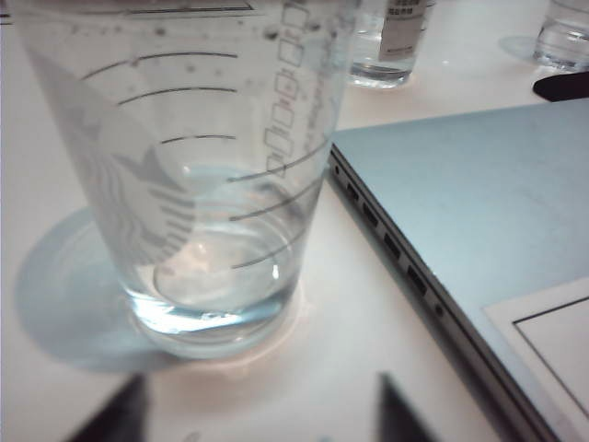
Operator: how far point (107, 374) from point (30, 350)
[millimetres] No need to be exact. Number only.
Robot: 30
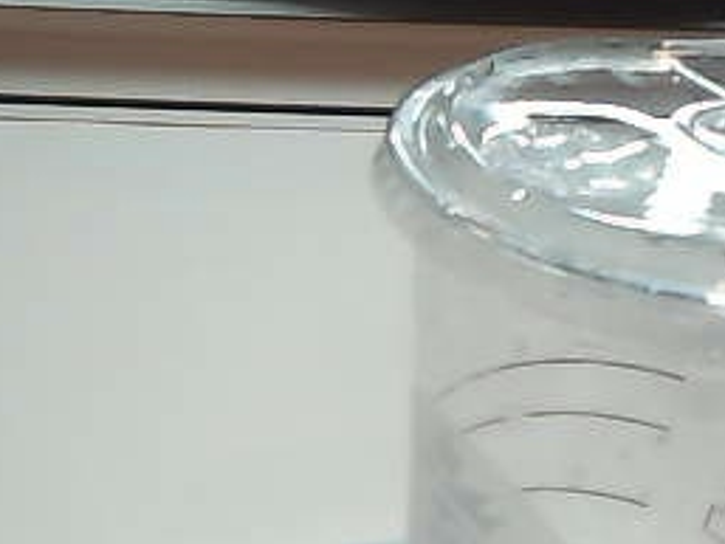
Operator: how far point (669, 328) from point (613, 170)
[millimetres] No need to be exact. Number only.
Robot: 31
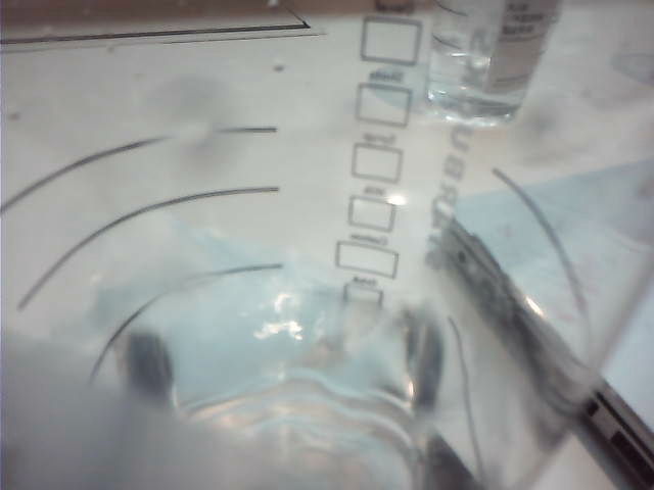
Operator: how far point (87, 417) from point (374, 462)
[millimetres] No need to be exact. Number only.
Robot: 87
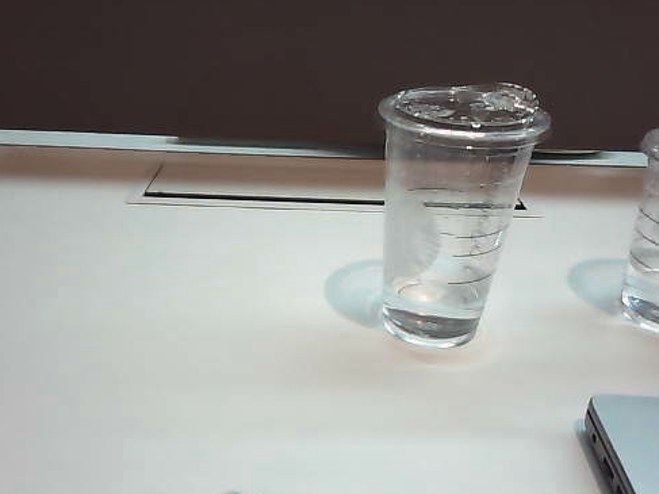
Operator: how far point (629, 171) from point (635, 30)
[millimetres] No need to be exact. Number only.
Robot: 168
